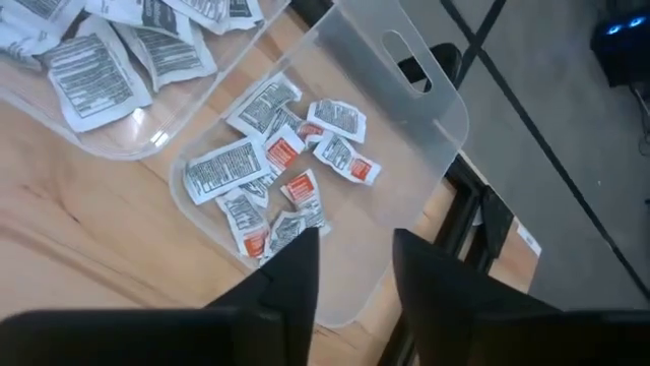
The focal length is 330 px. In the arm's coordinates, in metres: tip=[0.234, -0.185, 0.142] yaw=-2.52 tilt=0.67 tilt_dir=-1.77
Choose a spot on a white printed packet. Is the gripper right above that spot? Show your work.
White printed packet: pixel (100, 89)
Where the gripper would land: (235, 223)
Offset right in the picture ≈ -0.085 m
Offset up in the picture ≈ 0.081 m
Picture right, in the arm's axes = (cos(yaw), sin(yaw)) = (cos(-2.52), sin(-2.52)) = (-0.813, -0.582)
Picture up, in the arm's axes = (-sin(yaw), cos(yaw)) = (0.582, -0.813)
Move = offset right × picture right + offset up × picture up = -0.085 × (-0.813, -0.582) + 0.081 × (0.582, -0.813) = (0.116, -0.016) m
Target = tip + move = (0.234, -0.185) + (0.116, -0.016) = (0.350, -0.201) m
Length of the move = √(0.116² + (-0.016)²) = 0.117 m
Lined up (within 0.02 m)? 0.117 ≥ 0.02, so no
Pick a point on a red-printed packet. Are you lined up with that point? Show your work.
Red-printed packet: pixel (335, 153)
Where the gripper would land: (235, 223)
Offset right in the picture ≈ 0.082 m
Offset up in the picture ≈ 0.057 m
Picture right, in the arm's axes = (cos(yaw), sin(yaw)) = (cos(-2.52), sin(-2.52)) = (-0.813, -0.582)
Picture up, in the arm's axes = (-sin(yaw), cos(yaw)) = (0.582, -0.813)
Move = offset right × picture right + offset up × picture up = 0.082 × (-0.813, -0.582) + 0.057 × (0.582, -0.813) = (-0.033, -0.094) m
Target = tip + move = (0.234, -0.185) + (-0.033, -0.094) = (0.201, -0.279) m
Length of the move = √((-0.033)² + (-0.094)²) = 0.100 m
Lined up (within 0.02 m)? 0.100 ≥ 0.02, so no
